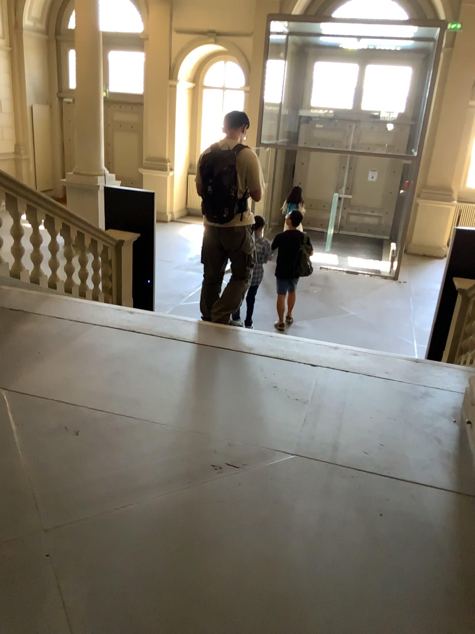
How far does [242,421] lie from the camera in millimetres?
2775

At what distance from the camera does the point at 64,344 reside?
11.4 ft

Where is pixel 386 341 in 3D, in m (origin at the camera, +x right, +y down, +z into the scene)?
(1.35, 0.29, 4.73)

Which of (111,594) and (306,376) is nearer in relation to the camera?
(111,594)

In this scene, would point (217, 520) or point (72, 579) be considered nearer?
point (72, 579)

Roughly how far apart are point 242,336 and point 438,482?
69.2 inches

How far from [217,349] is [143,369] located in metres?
0.58

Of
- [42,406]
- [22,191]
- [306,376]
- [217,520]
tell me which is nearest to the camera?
[217,520]

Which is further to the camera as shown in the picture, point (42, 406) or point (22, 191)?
point (22, 191)

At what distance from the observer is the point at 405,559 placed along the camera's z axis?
1.95 meters

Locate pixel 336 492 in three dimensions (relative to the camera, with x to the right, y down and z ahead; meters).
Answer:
(0.43, 0.79, 2.28)

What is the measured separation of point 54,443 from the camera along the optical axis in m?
2.44

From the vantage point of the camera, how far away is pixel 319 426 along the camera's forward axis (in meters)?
2.78

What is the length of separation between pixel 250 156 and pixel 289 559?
9.45 ft

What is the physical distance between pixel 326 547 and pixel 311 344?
1.87 metres

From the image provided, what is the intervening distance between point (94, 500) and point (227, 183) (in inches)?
96.4

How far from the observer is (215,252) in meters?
4.16

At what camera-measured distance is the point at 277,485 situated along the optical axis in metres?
2.30

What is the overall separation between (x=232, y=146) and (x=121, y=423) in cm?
218

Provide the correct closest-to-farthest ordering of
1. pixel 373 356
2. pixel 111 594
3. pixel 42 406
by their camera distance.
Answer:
pixel 111 594 < pixel 42 406 < pixel 373 356

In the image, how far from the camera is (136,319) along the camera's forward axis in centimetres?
389

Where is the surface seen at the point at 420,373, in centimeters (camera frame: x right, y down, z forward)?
(120, 42, 342)

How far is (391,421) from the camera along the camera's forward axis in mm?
2859
